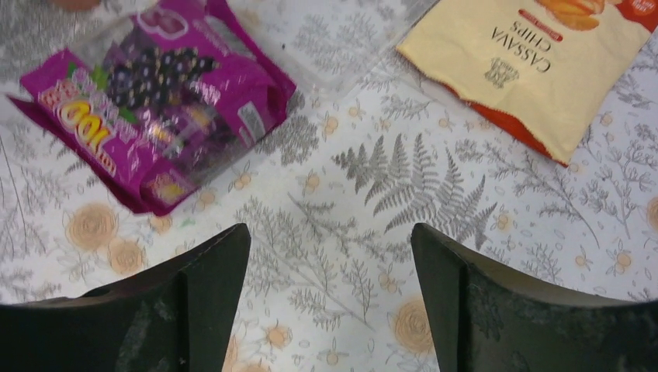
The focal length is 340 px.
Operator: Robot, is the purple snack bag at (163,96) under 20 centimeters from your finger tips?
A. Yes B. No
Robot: A.
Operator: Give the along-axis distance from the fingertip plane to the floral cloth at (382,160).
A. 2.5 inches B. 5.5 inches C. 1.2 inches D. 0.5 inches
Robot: B.
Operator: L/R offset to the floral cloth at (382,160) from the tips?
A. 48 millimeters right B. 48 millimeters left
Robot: A.
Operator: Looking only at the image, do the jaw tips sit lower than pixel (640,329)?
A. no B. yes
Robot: A.
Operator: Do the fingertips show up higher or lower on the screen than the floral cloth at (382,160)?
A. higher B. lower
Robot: B.
